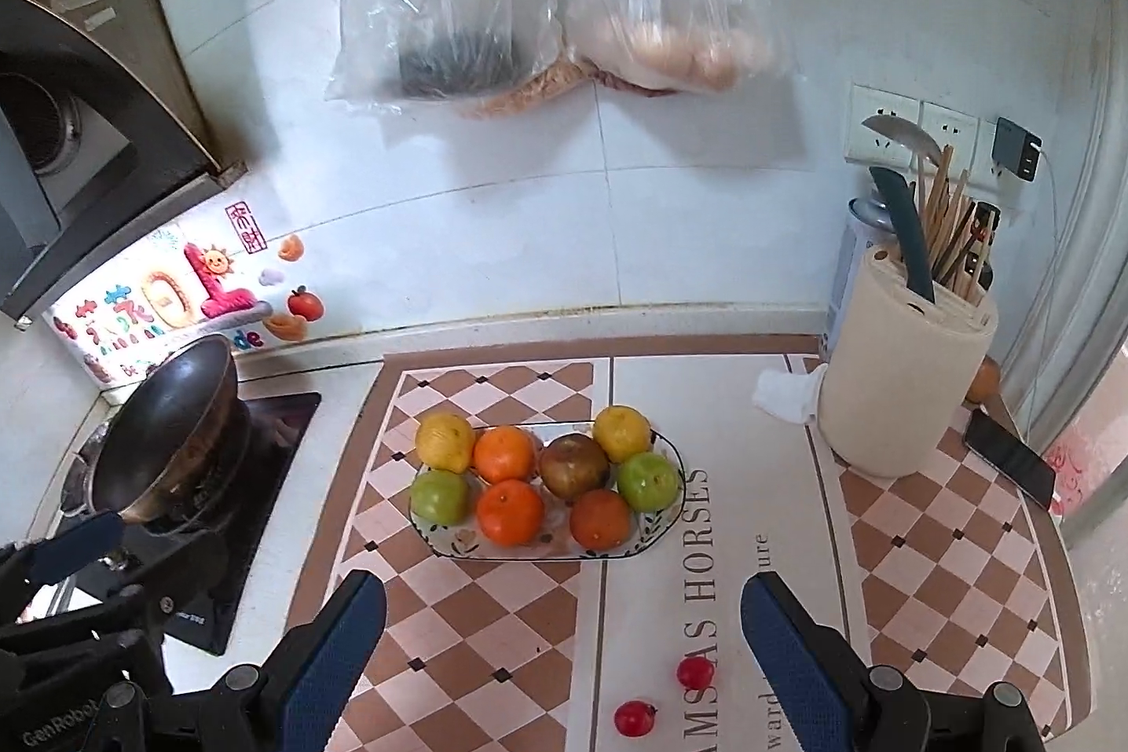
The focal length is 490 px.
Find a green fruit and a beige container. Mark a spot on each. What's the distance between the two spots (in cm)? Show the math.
Green fruit: pixel (650, 485), depth ≈ 42.2 cm
Beige container: pixel (907, 357), depth ≈ 33.6 cm
Gap across the image ≈ 24.5 cm
Depth gap = 42.2 - 33.6 = 8.6 cm
Straight-line distance = √(gap across the image² + depth gap²) = √(24.5² + 8.6²) = 26.0 cm
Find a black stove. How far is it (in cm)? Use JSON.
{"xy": [235, 496], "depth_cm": 54.8}
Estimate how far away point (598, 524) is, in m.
0.413
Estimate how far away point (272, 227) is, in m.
0.512
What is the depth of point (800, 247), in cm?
49.9
